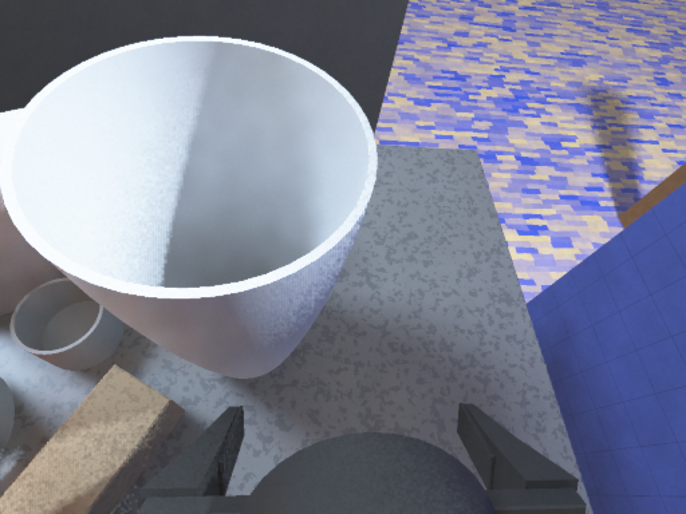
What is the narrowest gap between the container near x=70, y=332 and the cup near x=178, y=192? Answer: 32 mm
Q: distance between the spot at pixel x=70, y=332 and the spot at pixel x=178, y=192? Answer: 108 mm
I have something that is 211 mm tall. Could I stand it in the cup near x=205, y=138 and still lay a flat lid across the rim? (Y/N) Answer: N
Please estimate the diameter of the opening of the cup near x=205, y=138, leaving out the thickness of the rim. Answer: 86 mm
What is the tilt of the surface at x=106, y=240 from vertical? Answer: 6°
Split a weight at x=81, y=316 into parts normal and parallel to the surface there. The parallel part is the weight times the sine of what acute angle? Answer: 0°
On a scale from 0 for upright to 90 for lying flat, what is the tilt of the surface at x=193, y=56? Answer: 2°
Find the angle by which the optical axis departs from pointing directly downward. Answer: 32°
